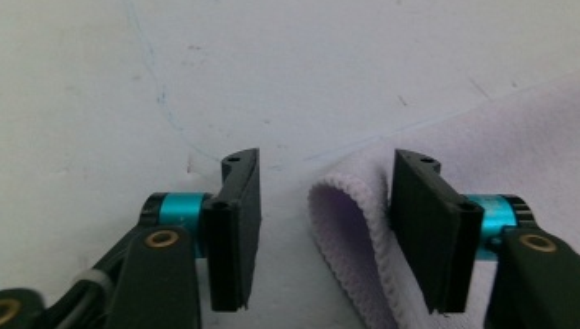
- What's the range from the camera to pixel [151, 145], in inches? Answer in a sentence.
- From the viewpoint of this photo, pixel [151, 145] is 4.6in away.
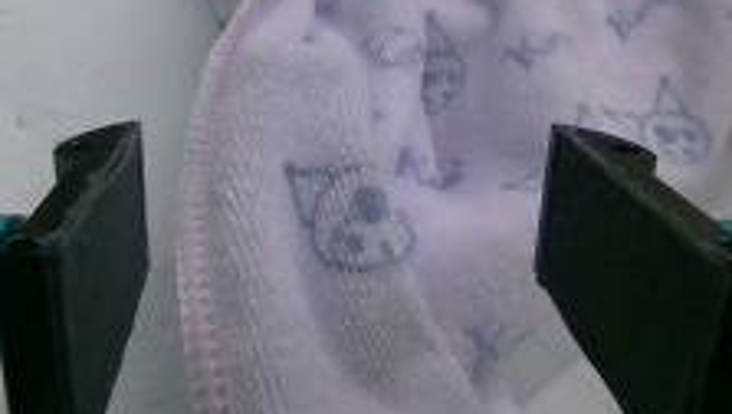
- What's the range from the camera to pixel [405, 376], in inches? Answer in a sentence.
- From the viewpoint of this photo, pixel [405, 376] is 4.5in away.
